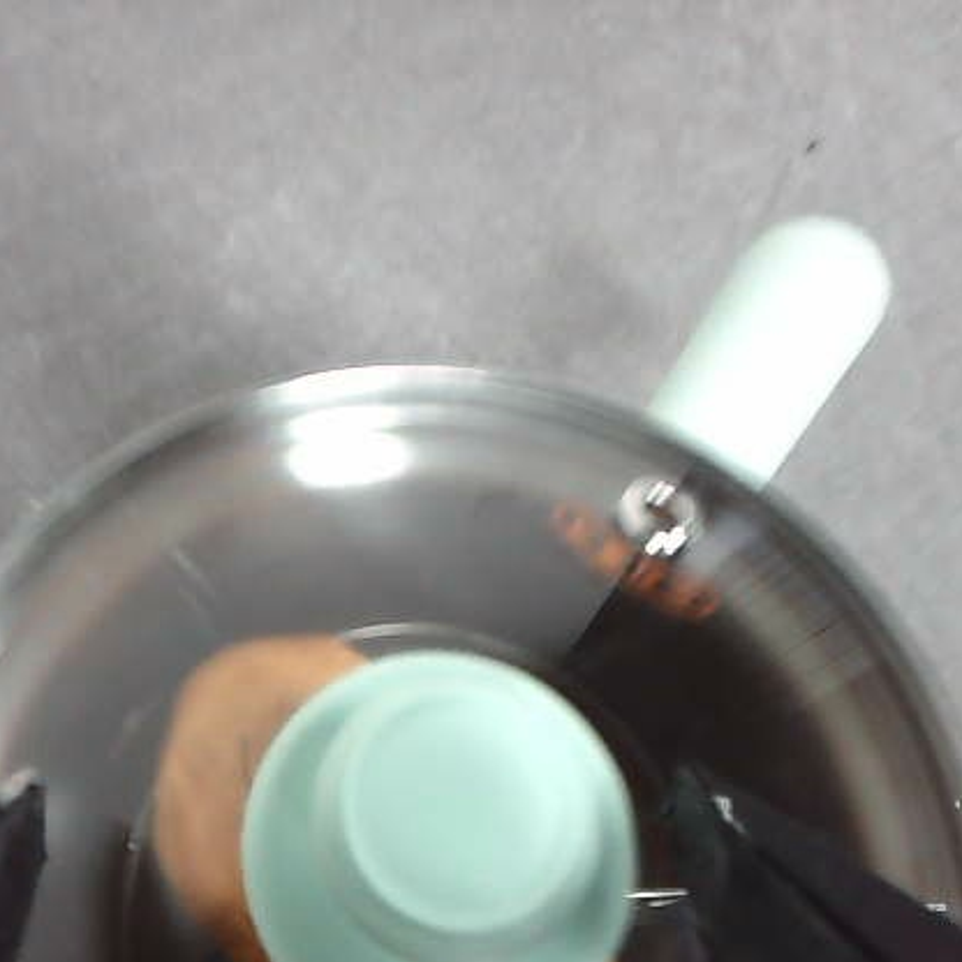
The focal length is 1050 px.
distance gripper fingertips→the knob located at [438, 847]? Approximately 13mm.
